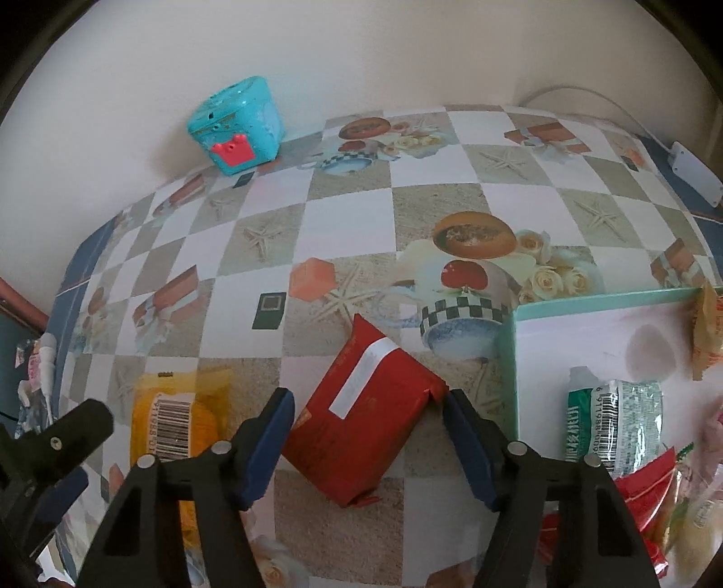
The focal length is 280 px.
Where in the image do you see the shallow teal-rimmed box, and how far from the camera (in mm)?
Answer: (x=511, y=344), 99 millimeters
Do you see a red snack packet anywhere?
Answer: Yes.
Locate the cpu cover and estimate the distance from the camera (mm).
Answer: Not in view.
